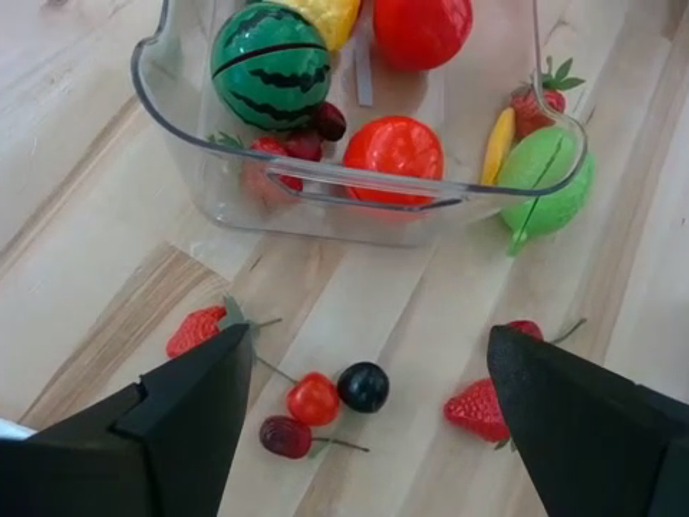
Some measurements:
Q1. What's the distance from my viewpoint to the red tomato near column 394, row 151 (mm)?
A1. That's 233 millimetres.

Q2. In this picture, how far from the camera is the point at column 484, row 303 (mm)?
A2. I'd say 273 millimetres.

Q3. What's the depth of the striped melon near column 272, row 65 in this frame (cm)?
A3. Estimated at 21.5 centimetres.

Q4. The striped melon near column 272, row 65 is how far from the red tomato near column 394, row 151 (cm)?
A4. Around 7.1 centimetres.

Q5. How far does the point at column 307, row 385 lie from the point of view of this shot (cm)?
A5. Its depth is about 22.2 centimetres.

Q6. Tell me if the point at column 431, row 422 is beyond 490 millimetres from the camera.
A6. no

